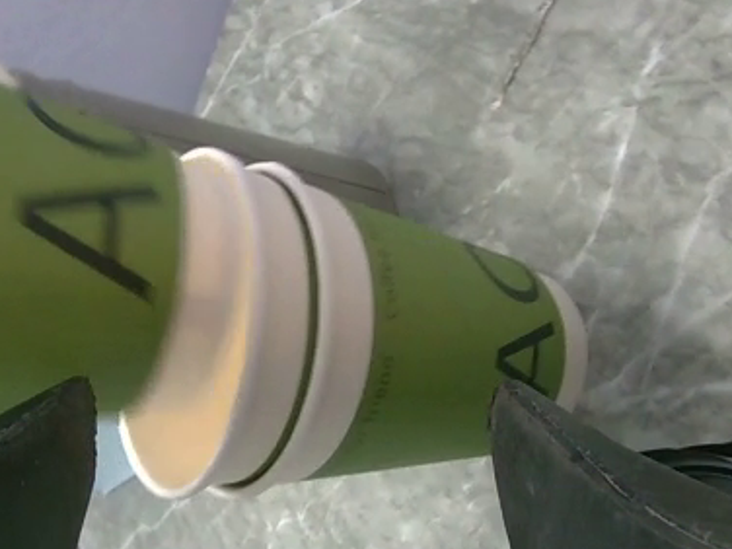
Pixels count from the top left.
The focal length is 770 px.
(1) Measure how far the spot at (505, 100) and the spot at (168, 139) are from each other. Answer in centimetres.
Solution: Estimated: 12.6 cm.
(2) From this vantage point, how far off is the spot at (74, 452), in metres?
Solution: Roughly 0.130 m from the viewpoint.
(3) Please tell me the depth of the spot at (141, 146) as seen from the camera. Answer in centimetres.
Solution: The depth is 16.0 cm.
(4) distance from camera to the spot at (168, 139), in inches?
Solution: Somewhere near 11.0 in.
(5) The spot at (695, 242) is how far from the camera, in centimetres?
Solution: Approximately 22.2 cm.
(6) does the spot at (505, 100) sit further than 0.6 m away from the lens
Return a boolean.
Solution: false
